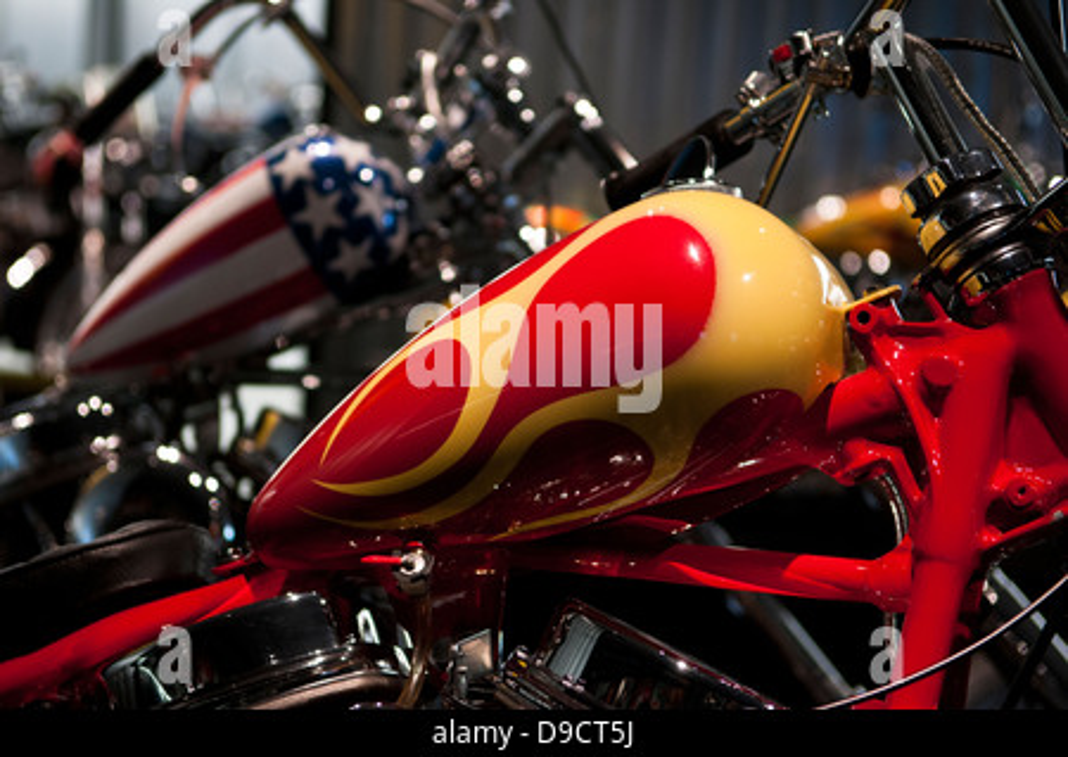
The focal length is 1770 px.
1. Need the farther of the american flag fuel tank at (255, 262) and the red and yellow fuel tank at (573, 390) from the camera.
Looks like the american flag fuel tank.
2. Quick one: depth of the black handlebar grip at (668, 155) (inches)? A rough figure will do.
Roughly 54 inches from the viewpoint.
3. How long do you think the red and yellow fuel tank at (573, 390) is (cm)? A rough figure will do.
It's about 43 centimetres long.
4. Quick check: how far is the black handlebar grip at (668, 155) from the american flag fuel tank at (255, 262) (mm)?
That's roughly 581 millimetres.
